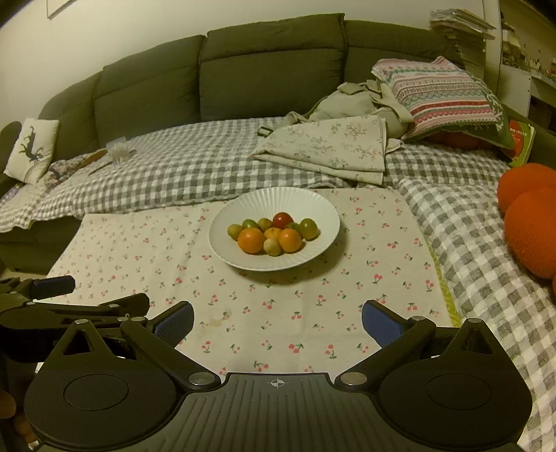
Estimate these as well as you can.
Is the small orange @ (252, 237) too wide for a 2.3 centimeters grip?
Yep

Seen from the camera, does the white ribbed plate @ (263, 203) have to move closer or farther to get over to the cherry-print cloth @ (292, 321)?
closer

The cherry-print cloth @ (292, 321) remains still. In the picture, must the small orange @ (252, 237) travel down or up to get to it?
down

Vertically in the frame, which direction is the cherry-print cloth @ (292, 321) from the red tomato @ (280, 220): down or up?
down

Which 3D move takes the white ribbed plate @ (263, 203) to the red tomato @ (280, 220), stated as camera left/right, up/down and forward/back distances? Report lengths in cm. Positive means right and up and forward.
[+3.2, -3.7, -5.5]

